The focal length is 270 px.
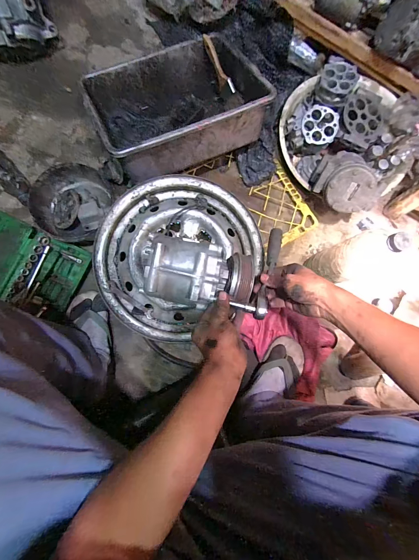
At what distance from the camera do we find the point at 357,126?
0.677m

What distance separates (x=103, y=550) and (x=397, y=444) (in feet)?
1.112

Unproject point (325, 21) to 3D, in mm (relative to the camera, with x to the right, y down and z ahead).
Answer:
(290, -646, 685)

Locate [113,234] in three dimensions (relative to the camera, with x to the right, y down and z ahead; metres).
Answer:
(-0.212, -0.101, 0.607)

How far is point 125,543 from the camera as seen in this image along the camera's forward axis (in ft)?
0.859

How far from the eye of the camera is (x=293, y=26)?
68.0 cm

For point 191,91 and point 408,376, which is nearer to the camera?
point 408,376

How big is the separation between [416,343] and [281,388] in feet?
1.249

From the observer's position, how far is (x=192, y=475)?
31.6cm

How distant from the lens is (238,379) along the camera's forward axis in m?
0.380

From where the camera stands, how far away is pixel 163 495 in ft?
0.941

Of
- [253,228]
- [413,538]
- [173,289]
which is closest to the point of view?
[413,538]

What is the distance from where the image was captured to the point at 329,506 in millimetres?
314

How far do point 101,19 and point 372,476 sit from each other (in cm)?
114.4

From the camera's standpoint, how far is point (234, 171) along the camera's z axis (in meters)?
0.761

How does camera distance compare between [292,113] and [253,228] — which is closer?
[253,228]

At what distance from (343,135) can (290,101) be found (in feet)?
0.580

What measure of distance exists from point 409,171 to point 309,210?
0.903 feet

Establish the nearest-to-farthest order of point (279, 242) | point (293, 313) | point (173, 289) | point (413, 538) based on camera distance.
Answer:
point (413, 538) → point (173, 289) → point (279, 242) → point (293, 313)

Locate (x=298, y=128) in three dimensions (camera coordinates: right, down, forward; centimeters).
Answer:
(22.3, -38.0, 68.9)

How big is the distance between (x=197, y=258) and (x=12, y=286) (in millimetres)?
494

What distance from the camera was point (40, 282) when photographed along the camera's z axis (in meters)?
0.659

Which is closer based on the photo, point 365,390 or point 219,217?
point 219,217
